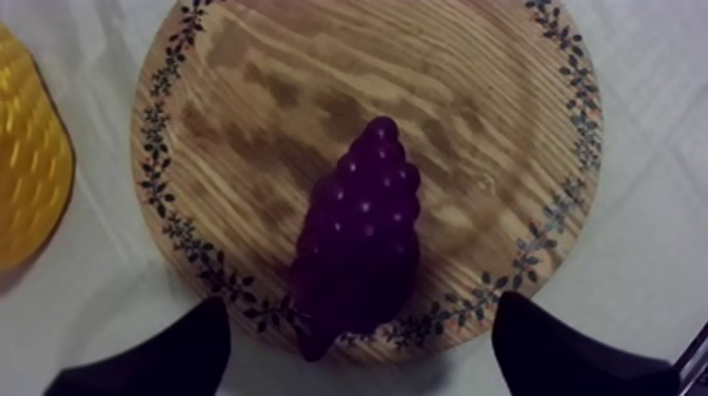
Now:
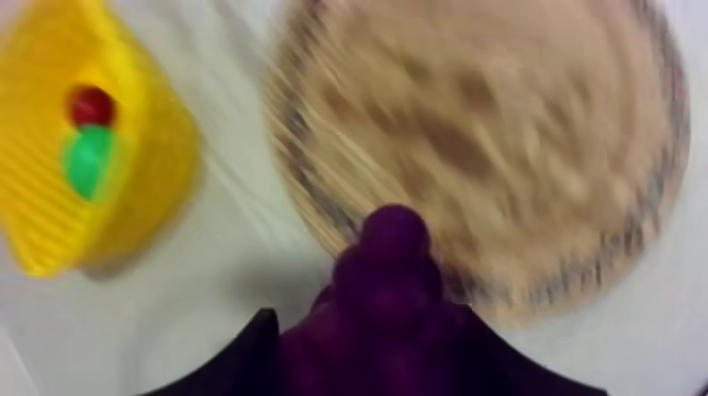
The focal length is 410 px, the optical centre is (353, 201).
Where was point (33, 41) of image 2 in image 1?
out of view
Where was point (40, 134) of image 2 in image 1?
out of view
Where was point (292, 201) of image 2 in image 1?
[153, 229]
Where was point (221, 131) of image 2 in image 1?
[93, 152]
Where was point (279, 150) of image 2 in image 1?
[142, 174]
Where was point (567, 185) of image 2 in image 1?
[442, 221]
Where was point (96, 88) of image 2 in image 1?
out of view
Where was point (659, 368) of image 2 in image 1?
out of view
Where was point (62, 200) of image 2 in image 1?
out of view
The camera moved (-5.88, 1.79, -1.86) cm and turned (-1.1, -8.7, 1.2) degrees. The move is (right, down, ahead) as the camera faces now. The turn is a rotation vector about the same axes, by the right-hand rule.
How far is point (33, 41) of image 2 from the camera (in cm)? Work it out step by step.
Same point in image 1: out of view, so can't triangulate
Estimated depth ≈ 28.5 cm
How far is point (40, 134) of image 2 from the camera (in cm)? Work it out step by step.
Same point in image 1: out of view, so can't triangulate
Estimated depth ≈ 32.0 cm
